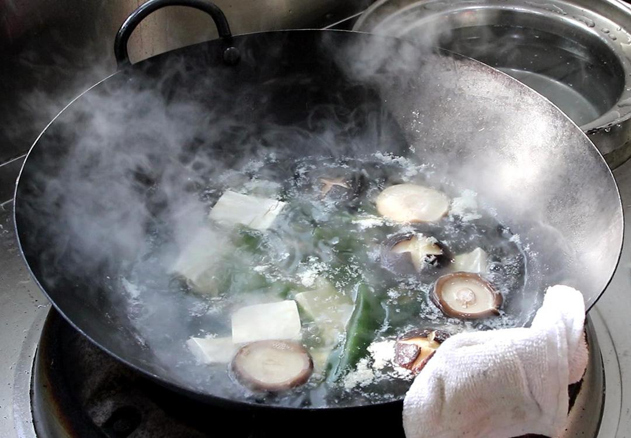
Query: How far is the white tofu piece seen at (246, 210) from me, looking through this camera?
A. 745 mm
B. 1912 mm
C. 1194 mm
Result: A
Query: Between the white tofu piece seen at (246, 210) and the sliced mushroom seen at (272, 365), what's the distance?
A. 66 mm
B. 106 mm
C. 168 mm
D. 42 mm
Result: C
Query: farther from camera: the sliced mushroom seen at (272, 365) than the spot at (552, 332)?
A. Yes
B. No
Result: A
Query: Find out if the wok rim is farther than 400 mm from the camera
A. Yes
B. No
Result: A
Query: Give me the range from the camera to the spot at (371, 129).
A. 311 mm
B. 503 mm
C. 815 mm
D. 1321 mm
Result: C
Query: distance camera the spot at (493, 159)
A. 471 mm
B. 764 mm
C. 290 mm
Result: B
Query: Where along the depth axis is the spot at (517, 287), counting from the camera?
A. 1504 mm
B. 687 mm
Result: B
